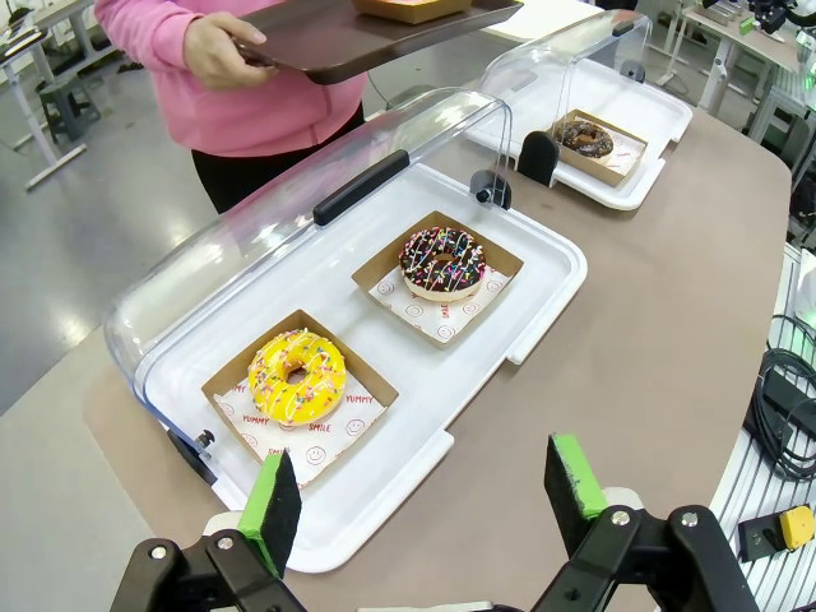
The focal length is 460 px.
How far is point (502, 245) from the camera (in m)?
0.55
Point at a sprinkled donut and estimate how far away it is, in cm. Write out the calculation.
Pixel: (440, 260)
Opposite edges: (399, 264), (485, 264)
Span in pixels = 485 - 399 = 86 px
Physical span ~ 9.1 cm
Depth = focal length * physical span / span in pixels = 460 * 9.1 / 86 = 48.7 cm
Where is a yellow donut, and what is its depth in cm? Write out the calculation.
Pixel: (301, 402)
Opposite edges: (252, 395), (342, 359)
Span in pixels = sqrt((342 - 252)**2 + (395 - 359)**2) = 97 px
Physical span ~ 9.2 cm
Depth = focal length * physical span / span in pixels = 460 * 9.2 / 97 = 43.6 cm
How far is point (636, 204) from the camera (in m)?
0.57
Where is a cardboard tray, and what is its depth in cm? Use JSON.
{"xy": [231, 375], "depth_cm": 43.2}
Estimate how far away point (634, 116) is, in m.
0.75
